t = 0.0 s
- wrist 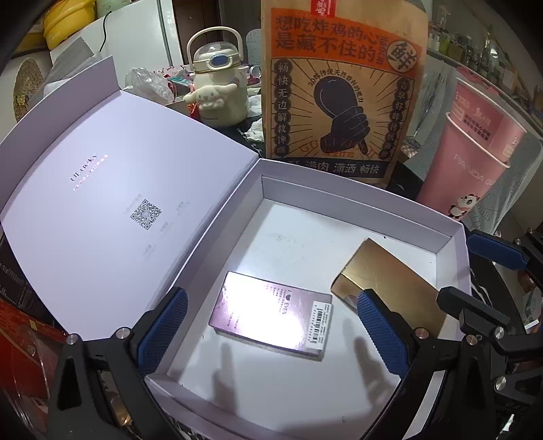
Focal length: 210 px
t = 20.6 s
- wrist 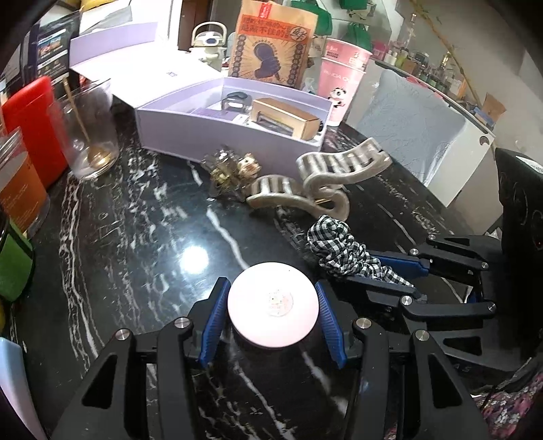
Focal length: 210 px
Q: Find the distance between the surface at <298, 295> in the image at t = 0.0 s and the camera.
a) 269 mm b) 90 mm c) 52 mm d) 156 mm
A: d) 156 mm
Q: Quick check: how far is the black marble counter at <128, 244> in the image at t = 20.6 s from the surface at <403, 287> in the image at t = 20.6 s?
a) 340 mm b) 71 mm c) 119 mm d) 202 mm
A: d) 202 mm
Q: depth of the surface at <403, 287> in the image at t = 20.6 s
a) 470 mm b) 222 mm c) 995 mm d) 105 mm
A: d) 105 mm
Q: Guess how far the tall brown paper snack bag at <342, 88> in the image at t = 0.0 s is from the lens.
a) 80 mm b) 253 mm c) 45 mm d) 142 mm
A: d) 142 mm
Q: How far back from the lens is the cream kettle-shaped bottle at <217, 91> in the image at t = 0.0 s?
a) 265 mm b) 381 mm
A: a) 265 mm
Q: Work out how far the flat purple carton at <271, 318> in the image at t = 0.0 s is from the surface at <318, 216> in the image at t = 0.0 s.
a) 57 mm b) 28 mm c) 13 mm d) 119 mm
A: d) 119 mm
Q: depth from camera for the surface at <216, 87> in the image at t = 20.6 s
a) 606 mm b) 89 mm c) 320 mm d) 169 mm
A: c) 320 mm
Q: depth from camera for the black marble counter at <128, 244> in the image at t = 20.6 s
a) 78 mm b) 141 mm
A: b) 141 mm
